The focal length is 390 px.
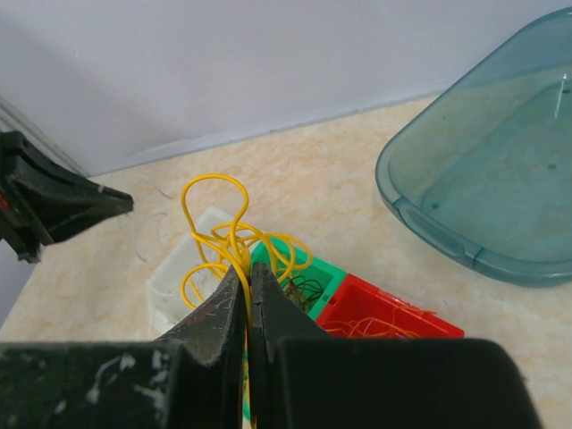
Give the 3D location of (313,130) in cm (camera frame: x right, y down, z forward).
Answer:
(4.7, -14.9, 68.9)

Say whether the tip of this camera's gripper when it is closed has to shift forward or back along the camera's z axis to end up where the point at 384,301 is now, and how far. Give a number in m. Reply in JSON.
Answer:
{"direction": "forward", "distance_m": 0.218}

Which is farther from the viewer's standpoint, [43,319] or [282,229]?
[43,319]

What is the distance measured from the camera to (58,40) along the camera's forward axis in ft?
2.189

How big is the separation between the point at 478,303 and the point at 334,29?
0.431 metres

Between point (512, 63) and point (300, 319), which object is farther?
point (512, 63)

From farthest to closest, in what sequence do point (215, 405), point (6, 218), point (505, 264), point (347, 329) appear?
point (347, 329), point (505, 264), point (6, 218), point (215, 405)

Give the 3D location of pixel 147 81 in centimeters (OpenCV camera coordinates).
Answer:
(-26.3, -25.1, 71.6)

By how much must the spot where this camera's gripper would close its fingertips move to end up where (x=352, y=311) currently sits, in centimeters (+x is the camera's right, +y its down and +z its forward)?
(7.9, 7.6, 24.5)

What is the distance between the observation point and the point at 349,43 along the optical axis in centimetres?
60.3

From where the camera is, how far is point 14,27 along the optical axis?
0.656 m

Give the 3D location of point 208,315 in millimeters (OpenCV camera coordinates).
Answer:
(-18, 24, 90)

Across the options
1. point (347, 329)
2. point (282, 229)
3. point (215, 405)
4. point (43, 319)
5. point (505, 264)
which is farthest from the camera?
point (43, 319)

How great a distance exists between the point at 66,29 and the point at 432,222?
2.210 ft

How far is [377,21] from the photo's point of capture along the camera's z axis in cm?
57.1

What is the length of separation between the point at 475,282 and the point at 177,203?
51.3cm

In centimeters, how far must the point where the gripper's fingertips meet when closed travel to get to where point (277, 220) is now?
44.4

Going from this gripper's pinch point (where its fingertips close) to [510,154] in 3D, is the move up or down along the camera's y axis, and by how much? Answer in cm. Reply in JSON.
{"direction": "up", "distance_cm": 9.8}

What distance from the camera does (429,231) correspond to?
15.53 inches

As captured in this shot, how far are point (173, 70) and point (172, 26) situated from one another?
84 mm

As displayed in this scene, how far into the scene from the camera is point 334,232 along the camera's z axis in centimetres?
53.6

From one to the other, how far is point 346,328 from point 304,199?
0.247 metres

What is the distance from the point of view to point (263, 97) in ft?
2.321

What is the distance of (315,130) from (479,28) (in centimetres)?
28.1

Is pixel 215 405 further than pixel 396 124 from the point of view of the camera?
No

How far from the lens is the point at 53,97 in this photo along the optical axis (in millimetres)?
779

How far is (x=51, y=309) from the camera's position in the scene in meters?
0.681
